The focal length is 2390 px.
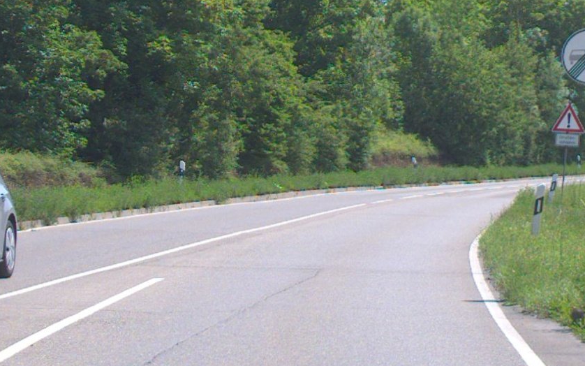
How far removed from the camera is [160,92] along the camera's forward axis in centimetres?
7715

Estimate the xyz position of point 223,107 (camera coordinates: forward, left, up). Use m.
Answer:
(77.09, 2.25, 2.39)

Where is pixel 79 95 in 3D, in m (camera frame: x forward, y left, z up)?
(67.40, 5.99, 2.46)

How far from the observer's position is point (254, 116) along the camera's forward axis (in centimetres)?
7914

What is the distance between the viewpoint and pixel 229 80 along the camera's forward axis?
7808 centimetres

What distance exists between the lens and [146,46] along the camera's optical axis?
7236cm

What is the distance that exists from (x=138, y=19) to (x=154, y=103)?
5098mm

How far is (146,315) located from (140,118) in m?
50.0

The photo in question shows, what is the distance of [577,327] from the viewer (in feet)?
69.8

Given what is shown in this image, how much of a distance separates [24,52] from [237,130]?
12.8 m

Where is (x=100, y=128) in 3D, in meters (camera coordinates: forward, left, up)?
(73.63, 5.91, 1.66)

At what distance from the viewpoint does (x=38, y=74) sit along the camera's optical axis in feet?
216

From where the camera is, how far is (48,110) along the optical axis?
218 feet

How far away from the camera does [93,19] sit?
72.1 metres

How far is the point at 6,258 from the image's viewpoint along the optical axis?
86.4 ft

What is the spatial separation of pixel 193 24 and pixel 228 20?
2138mm

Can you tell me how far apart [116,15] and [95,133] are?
21.6 feet

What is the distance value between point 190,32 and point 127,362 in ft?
187
